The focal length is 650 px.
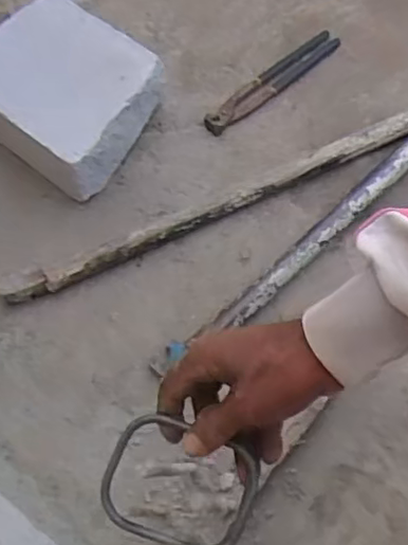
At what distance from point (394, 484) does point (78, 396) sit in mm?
374

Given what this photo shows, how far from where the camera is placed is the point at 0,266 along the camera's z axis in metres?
0.85

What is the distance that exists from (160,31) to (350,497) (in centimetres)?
70.3

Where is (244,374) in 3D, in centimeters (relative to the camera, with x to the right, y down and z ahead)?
(2.6, 6.4, 41.7)

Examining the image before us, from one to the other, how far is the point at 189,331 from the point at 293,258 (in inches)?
6.03

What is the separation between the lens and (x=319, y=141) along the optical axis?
899mm

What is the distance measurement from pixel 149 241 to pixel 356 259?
25.8 cm

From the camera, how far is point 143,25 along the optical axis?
0.99 m

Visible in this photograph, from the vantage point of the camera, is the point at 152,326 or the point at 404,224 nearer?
the point at 404,224

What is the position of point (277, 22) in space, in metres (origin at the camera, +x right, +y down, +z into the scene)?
(0.113, -0.383, 0.985)

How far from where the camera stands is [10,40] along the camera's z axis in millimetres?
838

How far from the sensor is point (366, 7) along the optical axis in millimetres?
1002

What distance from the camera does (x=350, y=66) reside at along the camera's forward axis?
963 millimetres

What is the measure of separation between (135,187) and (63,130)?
0.13m

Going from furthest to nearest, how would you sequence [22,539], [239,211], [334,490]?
[239,211] → [334,490] → [22,539]

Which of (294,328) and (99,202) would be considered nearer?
(294,328)

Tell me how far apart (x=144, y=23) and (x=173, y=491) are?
0.68m

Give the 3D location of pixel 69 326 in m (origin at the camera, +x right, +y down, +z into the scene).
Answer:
(-0.164, 0.065, 0.804)

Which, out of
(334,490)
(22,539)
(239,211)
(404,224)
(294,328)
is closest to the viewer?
(404,224)

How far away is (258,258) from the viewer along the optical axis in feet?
2.74

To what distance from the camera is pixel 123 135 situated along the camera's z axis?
2.782 feet

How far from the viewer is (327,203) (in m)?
0.87

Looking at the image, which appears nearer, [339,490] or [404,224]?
[404,224]
